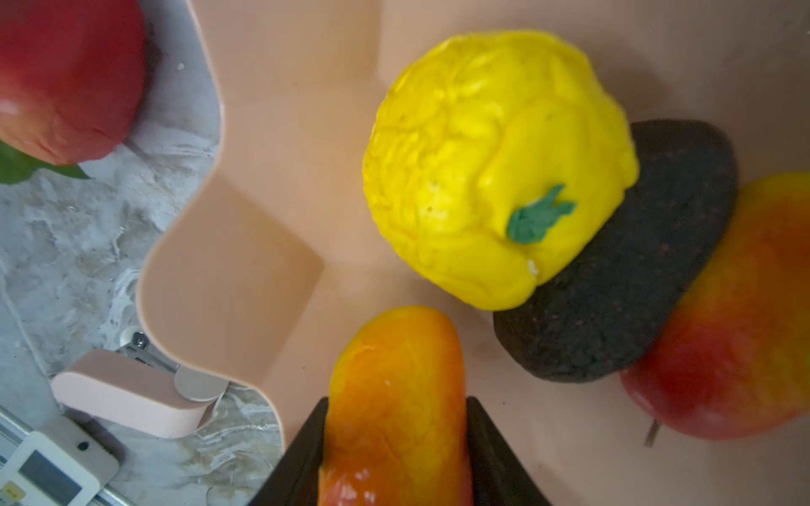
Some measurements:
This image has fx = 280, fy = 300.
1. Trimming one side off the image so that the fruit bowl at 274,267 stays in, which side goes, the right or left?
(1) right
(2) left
1
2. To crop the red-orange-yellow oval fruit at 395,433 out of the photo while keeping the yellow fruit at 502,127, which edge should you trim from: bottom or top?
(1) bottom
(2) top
1
